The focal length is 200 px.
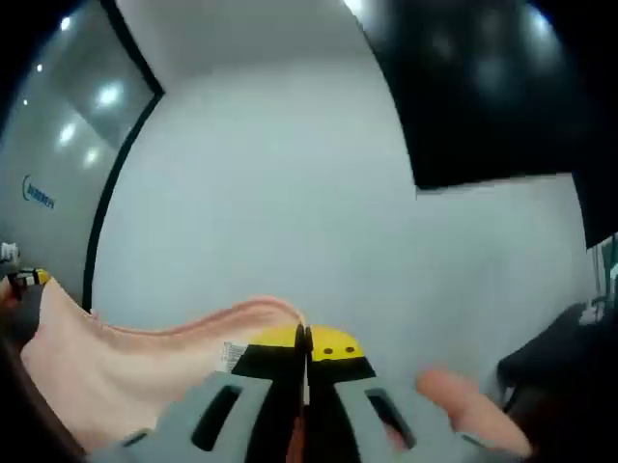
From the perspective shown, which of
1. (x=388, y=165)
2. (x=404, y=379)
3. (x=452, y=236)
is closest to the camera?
(x=404, y=379)

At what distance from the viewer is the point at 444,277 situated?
0.552m

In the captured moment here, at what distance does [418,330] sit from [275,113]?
3.321 feet

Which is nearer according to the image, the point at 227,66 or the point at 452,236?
the point at 452,236

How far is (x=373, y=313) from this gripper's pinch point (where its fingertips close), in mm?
485

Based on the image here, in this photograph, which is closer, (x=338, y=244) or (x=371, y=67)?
(x=338, y=244)

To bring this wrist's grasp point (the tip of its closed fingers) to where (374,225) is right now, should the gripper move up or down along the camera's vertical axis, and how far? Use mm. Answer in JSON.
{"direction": "up", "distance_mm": 74}

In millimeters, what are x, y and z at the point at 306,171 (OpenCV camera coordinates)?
(-5, -210, 695)

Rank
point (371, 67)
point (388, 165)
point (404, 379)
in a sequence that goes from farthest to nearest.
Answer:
point (371, 67), point (388, 165), point (404, 379)

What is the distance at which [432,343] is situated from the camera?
0.489m

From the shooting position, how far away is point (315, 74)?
90.3 centimetres

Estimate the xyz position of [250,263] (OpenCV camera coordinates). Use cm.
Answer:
(-17.6, 10.0, 60.2)

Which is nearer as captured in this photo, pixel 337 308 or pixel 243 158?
pixel 337 308

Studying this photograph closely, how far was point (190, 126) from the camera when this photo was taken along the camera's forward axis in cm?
81.0

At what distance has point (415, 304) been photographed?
0.535 metres

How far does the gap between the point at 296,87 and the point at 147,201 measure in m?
0.913

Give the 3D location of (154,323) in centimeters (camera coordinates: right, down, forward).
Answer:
(-56.6, 34.3, 53.8)

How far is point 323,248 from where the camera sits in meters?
0.607

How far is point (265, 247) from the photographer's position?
0.616 meters

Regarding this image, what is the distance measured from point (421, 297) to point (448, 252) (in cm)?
18.9

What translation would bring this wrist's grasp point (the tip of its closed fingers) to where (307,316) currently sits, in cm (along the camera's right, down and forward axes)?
(-1.2, 19.0, 41.8)

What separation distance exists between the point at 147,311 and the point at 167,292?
0.469 feet

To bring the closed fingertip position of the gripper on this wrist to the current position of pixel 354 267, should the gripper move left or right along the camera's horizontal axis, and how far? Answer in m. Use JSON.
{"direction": "right", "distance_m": 0.127}

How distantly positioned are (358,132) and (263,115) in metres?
0.431

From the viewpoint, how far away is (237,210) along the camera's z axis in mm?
659

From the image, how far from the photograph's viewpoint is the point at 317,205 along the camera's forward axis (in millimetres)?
651

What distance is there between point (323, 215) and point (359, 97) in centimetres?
67.0
